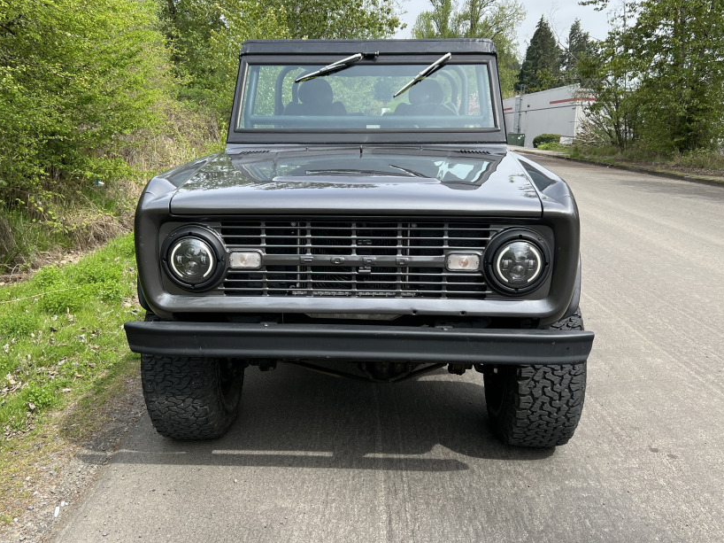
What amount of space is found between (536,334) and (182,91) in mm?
16559

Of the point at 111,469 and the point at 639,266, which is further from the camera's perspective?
the point at 639,266

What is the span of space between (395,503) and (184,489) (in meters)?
0.92

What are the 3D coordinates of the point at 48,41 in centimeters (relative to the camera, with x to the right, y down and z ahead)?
(-330, -242, 664)

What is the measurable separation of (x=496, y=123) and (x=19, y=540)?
3178 mm

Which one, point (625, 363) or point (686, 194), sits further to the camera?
point (686, 194)

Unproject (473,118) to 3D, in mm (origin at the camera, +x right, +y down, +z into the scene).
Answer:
(669, -916, 3830)

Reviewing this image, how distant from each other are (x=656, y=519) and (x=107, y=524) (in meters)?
2.19

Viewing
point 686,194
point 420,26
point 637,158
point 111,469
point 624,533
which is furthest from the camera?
point 420,26

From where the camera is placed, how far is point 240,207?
98.5 inches

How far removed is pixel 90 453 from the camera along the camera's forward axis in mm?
3100

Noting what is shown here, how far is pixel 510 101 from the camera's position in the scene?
52.9 m

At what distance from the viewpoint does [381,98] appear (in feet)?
12.7

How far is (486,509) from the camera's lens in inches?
104

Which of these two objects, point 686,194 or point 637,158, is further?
point 637,158

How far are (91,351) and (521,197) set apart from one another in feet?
10.6

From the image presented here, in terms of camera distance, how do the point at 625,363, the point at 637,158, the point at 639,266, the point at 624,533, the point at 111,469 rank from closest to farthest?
the point at 624,533 < the point at 111,469 < the point at 625,363 < the point at 639,266 < the point at 637,158

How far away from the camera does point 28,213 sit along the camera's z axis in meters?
7.42

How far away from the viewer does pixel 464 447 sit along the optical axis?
10.4ft

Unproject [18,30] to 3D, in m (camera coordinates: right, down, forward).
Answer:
(-3.46, -2.42, 6.34)

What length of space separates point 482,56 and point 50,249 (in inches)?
227

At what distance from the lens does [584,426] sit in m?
3.41

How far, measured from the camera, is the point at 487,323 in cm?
262
